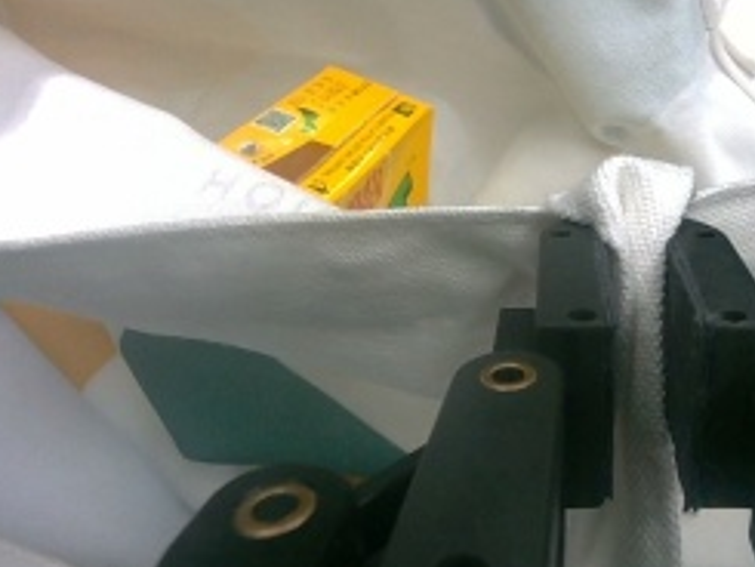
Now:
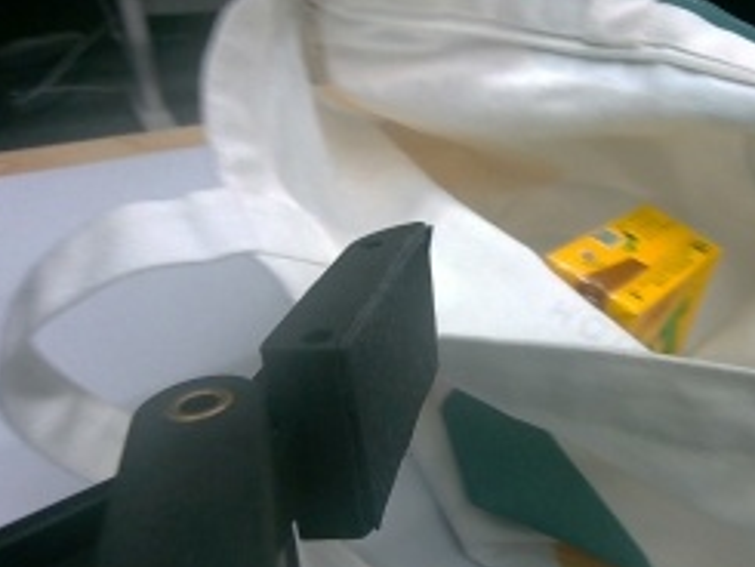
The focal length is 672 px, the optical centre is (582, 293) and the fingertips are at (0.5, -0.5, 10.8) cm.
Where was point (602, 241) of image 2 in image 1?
[270, 126]
